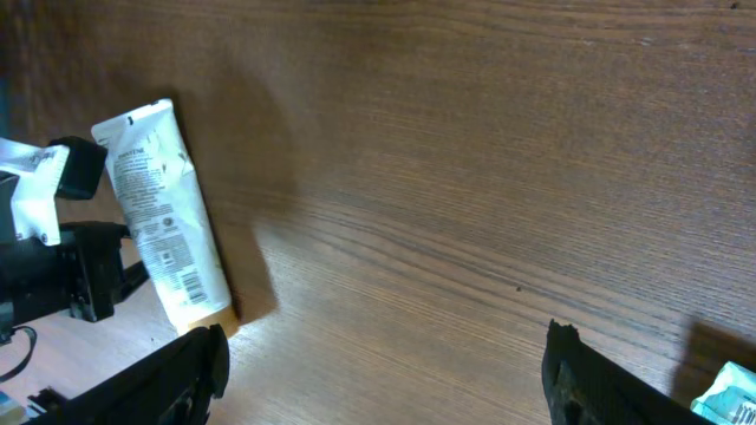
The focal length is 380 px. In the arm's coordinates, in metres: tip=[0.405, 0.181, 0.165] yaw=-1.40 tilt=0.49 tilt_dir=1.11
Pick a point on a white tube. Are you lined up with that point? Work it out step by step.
White tube: pixel (148, 163)
Spot straight below the gripper: (479, 229)
Error right in the image ≈ -0.264 m
Error up in the image ≈ 0.040 m
Image right, in the arm's axes = (cos(yaw), sin(yaw)) = (cos(-1.40), sin(-1.40)) = (0.170, -0.985)
Image up, in the arm's axes = (-sin(yaw), cos(yaw)) = (0.985, 0.170)
Move = error right × image right + error up × image up = -0.264 × (0.170, -0.985) + 0.040 × (0.985, 0.170) = (-0.005, 0.267) m
Target = tip + move = (0.405, 0.181) + (-0.005, 0.267) = (0.400, 0.448) m
Distance to move = √((-0.005)² + 0.267²) = 0.267 m
Lined up (within 0.02 m)? 0.267 ≥ 0.02, so no
